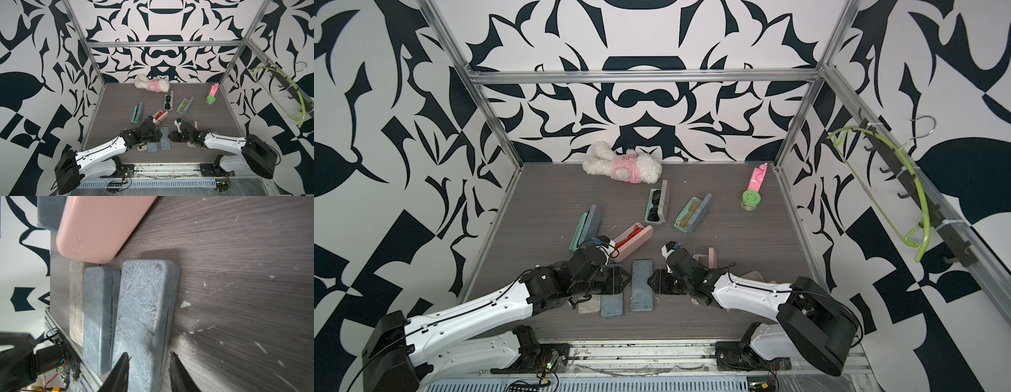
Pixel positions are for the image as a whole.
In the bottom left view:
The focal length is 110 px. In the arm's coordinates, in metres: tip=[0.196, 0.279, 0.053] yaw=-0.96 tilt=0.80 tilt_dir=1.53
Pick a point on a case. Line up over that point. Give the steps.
Case: at (144, 314)
Going straight down, the gripper lands at: (175, 341)
Gap right in the image ≈ -0.017 m
Gap up in the image ≈ 0.031 m
Image right, in the arm's axes = (cos(yaw), sin(yaw)) = (cos(-0.96), sin(-0.96)) = (0.574, -0.819)
Image up, in the arm's axes = (-sin(yaw), cos(yaw)) = (0.819, 0.574)
Move = gap right * image right + gap up * image up = -0.017 * (0.574, -0.819) + 0.031 * (0.819, 0.574) = (0.016, 0.032) m
New position = tip + move = (0.196, 0.279) + (0.016, 0.032) = (0.212, 0.311) m
Length of the move = sqrt(0.016^2 + 0.032^2) = 0.036 m
Lined up before moving (within 0.02 m)? 0.036 >= 0.02, so no
